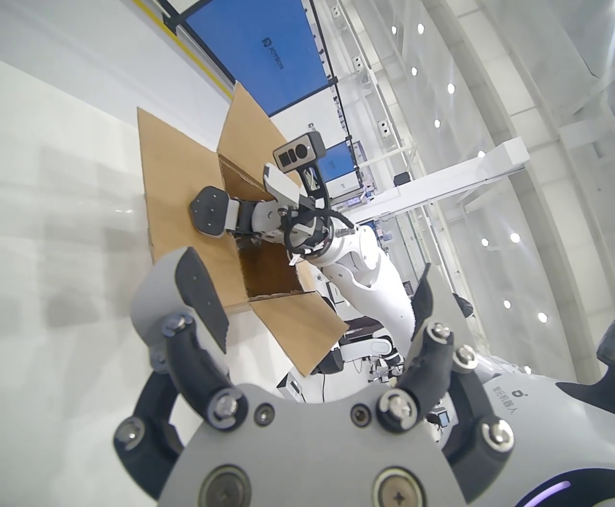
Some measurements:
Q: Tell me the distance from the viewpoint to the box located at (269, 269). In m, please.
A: Around 0.5 meters
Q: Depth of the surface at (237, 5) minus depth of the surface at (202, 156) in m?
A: Around 1.4 meters
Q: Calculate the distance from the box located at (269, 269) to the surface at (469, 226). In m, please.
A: Around 6.7 meters
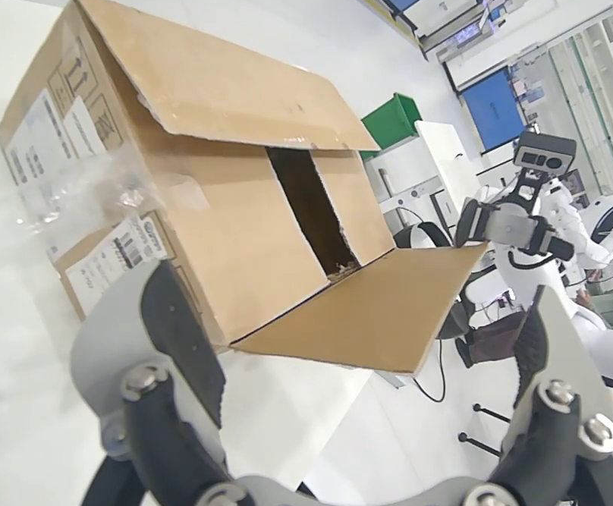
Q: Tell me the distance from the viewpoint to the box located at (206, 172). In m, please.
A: Around 0.3 meters
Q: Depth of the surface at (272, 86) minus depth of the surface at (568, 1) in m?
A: Around -3.5 meters
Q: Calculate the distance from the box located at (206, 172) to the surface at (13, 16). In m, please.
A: Around 0.3 meters
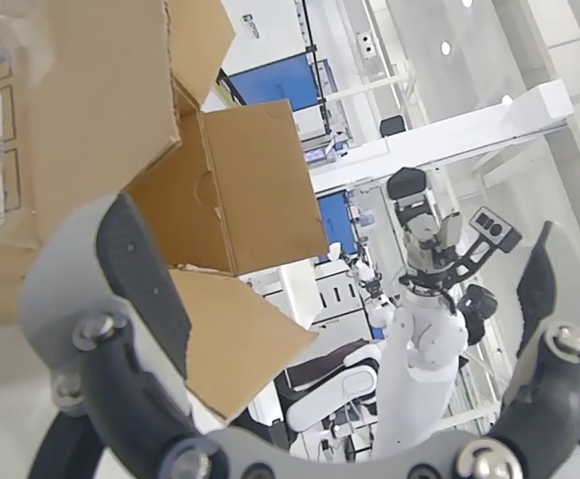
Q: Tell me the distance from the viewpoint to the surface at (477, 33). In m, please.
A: Around 4.9 meters
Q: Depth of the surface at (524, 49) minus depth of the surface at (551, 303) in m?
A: Around 4.4 meters
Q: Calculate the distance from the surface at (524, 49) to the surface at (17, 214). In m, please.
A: Around 5.8 meters
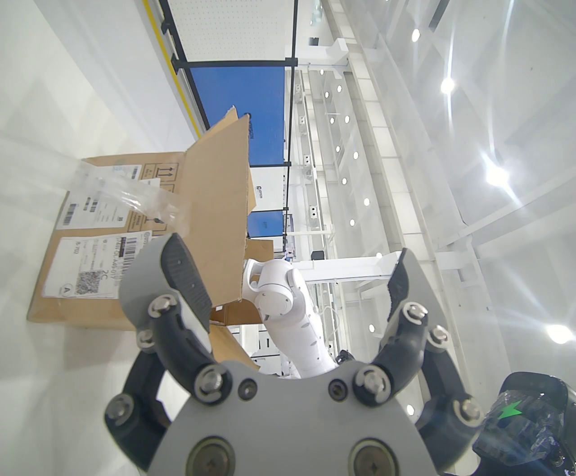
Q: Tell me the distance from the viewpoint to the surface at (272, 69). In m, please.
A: Around 2.1 meters
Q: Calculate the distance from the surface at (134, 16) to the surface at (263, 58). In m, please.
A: Around 1.1 meters
